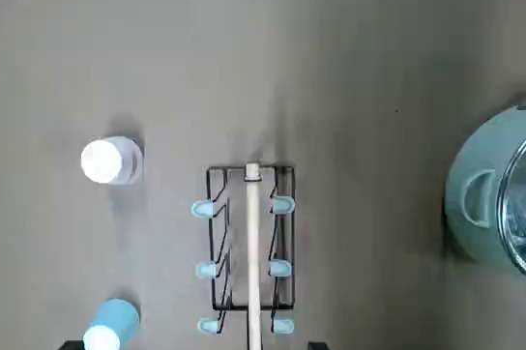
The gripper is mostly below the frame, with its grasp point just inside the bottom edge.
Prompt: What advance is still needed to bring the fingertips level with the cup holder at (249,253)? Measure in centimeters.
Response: The cup holder is 26.0 centimeters ahead.

